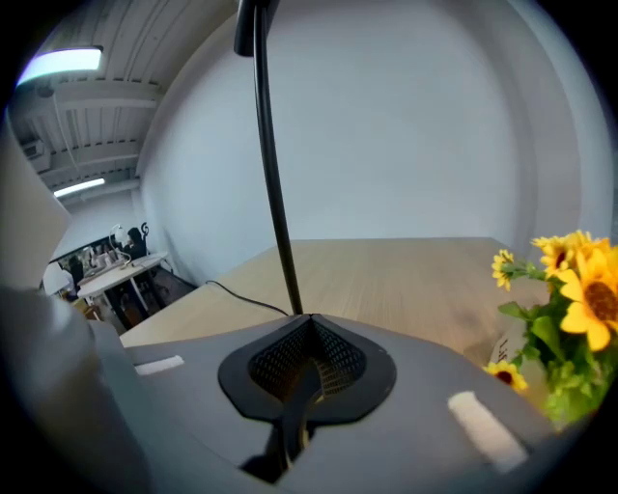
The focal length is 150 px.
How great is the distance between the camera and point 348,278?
323 mm

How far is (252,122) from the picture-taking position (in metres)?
0.625

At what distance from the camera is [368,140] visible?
465 mm

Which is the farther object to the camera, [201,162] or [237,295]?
[201,162]

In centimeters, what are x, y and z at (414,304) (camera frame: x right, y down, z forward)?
(17.3, 10.0, 20.3)

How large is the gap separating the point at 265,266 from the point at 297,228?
322 millimetres

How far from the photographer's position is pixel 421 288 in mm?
234

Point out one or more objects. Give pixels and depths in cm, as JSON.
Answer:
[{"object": "stem", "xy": [271, 175], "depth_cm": 9.7}]

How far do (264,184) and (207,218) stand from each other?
28.57 inches

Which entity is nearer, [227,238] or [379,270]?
[379,270]

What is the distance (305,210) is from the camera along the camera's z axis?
67.5 centimetres

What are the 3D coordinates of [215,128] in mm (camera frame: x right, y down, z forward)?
(-651, -795, 737)

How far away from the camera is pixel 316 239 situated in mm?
687

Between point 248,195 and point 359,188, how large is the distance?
2.026 feet

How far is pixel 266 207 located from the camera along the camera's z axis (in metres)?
0.769

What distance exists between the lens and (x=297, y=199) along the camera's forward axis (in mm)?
672

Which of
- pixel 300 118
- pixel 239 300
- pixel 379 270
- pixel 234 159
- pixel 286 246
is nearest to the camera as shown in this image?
pixel 286 246

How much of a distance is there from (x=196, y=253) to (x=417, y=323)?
1900 mm
